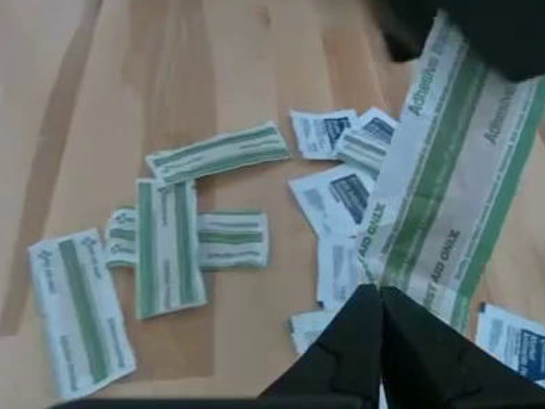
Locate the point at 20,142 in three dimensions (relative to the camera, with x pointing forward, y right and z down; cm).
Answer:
(30.2, -15.2, -3.8)

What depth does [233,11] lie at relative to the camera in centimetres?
40.5

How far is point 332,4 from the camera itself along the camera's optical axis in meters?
0.429

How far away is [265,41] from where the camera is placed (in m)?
0.385

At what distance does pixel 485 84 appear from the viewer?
0.374 feet

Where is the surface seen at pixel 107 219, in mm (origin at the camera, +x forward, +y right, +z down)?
(273, -92, 9)

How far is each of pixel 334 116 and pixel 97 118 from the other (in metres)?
0.160

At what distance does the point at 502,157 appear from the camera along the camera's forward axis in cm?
11.7

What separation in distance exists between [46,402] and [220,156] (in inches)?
6.49

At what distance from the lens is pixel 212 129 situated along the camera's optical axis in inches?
12.64

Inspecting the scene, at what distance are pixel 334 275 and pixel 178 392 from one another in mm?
101

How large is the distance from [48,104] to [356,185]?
209 mm

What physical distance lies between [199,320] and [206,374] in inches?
1.13

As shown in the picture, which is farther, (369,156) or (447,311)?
(369,156)

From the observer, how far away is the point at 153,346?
9.09 inches

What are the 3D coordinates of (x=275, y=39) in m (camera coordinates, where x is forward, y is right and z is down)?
(0.388, 0.004, -0.137)

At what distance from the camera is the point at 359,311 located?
8.7 centimetres

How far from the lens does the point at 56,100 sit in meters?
0.326

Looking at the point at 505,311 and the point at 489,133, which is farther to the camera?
the point at 505,311

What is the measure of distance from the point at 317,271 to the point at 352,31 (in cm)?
24.6

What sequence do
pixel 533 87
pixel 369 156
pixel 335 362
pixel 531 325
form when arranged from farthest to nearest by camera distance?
pixel 369 156 → pixel 531 325 → pixel 533 87 → pixel 335 362

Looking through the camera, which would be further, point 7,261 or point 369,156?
point 369,156

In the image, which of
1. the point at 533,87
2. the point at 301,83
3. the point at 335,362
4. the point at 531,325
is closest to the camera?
the point at 335,362
